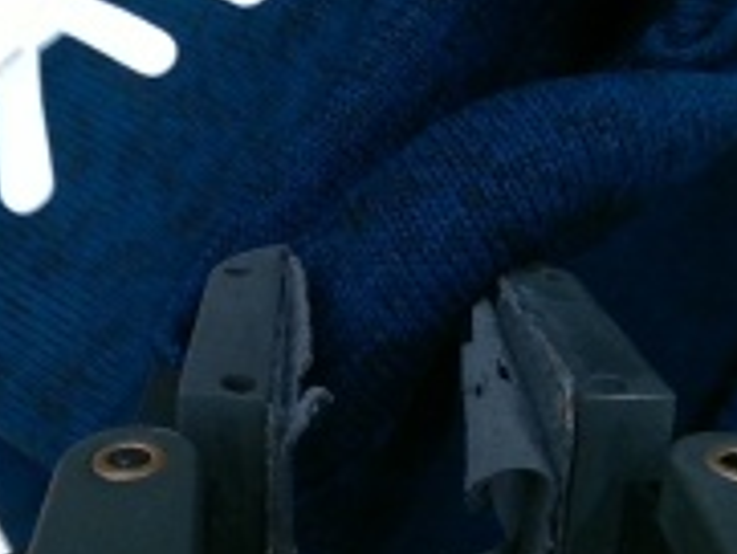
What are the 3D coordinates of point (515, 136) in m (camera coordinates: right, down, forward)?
(0.017, -0.016, 0.103)

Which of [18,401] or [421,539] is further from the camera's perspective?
[18,401]

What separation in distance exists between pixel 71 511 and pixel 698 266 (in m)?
0.138

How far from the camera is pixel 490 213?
0.333 feet

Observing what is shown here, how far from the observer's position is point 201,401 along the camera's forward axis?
0.075 meters

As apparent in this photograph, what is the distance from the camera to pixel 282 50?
188 millimetres

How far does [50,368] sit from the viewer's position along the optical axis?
158mm

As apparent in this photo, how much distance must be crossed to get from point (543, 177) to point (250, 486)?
0.162 feet

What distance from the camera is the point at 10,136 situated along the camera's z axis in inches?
7.24

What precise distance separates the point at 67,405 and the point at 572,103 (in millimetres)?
101

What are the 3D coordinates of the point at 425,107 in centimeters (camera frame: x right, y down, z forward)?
(0.8, -2.3, 12.2)

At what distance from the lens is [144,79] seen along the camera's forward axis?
190 millimetres

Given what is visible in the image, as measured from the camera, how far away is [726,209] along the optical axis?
0.177 m

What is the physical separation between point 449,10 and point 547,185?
0.033m

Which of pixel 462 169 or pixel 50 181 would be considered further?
pixel 50 181

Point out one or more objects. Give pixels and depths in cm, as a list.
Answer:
- blue knit (588, 140): 10.2 cm

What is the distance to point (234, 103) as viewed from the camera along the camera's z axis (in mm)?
185

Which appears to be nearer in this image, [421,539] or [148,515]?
[148,515]
